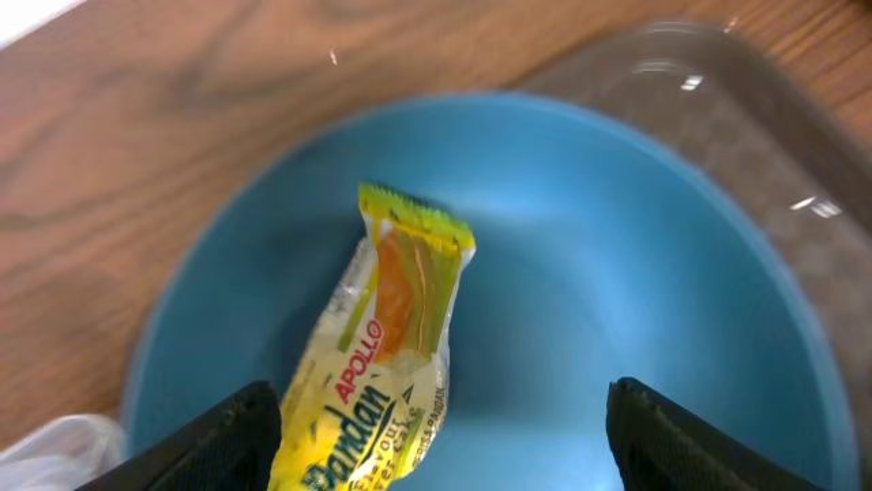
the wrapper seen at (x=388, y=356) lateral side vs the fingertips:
Left
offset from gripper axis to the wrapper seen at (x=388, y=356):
Left 0.02 meters; down 0.03 meters
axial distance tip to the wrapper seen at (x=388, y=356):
0.05 meters
